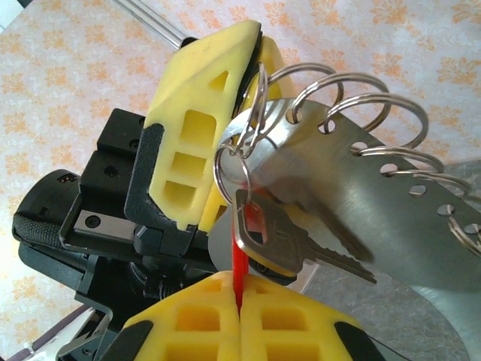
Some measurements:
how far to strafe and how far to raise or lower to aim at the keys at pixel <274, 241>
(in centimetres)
right 1 cm and up 2 cm
